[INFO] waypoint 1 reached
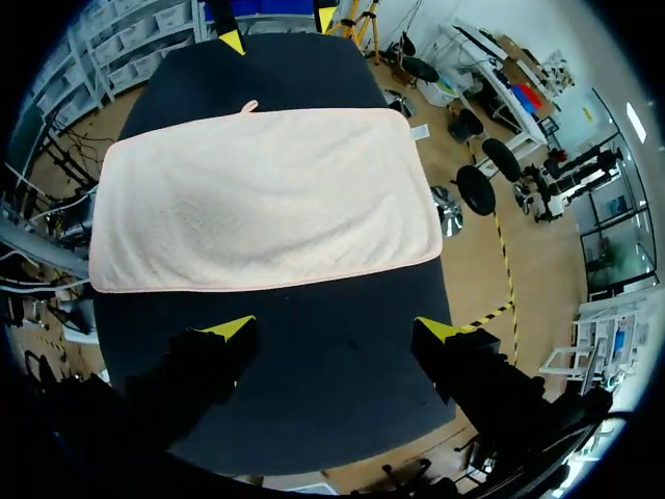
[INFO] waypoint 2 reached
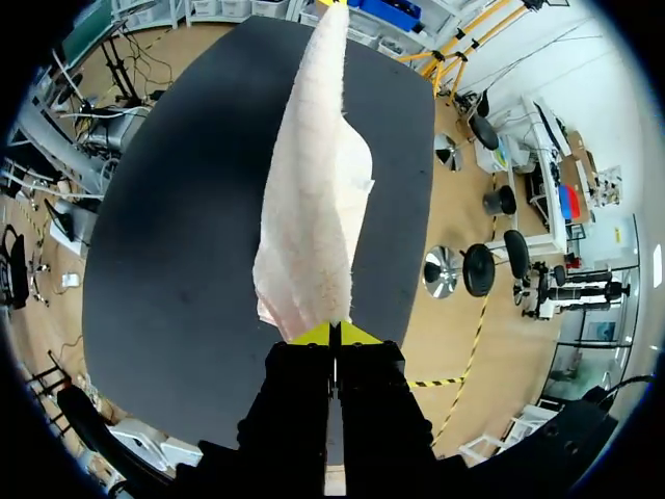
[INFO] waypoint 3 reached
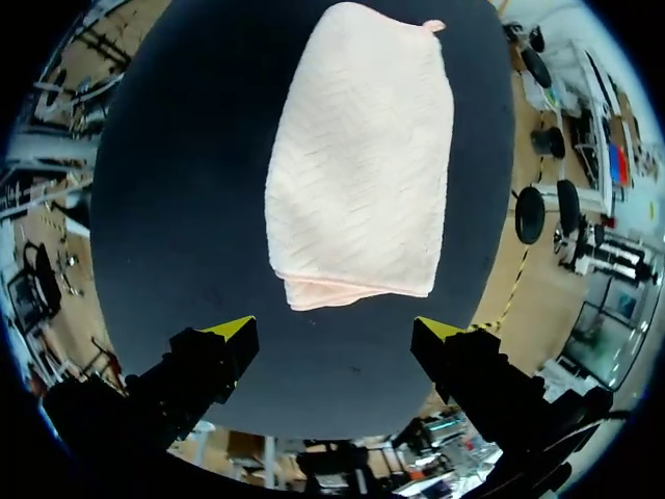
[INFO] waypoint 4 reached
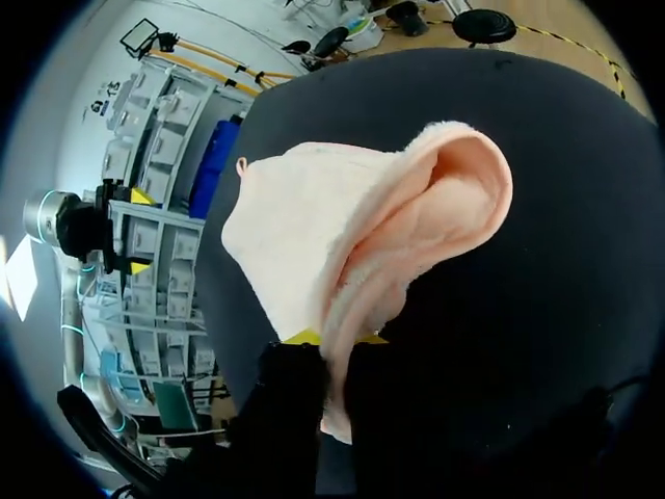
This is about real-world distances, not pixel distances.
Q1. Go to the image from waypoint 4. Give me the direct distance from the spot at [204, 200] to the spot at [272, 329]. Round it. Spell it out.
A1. one hundred seventy-six centimetres

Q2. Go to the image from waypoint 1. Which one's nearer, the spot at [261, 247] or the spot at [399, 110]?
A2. the spot at [261, 247]

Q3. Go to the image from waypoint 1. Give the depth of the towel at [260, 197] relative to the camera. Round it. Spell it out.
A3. thirty-three centimetres

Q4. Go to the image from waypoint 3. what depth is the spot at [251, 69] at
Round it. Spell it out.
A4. nineteen centimetres

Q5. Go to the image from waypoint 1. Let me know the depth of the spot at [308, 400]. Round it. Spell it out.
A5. twenty-eight centimetres

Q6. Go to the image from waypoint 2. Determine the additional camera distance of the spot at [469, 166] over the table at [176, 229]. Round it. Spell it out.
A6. one hundred twenty-eight centimetres

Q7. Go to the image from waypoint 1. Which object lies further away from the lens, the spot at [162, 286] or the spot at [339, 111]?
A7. the spot at [339, 111]

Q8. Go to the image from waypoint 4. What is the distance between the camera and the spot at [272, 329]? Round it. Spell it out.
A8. twenty-seven centimetres

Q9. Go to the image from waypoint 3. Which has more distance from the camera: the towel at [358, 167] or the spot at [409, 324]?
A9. the spot at [409, 324]

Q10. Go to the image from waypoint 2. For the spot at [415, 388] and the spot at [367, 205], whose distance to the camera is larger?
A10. the spot at [415, 388]

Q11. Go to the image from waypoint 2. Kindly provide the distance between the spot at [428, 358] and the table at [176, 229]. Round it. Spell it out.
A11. one hundred fifty-four centimetres

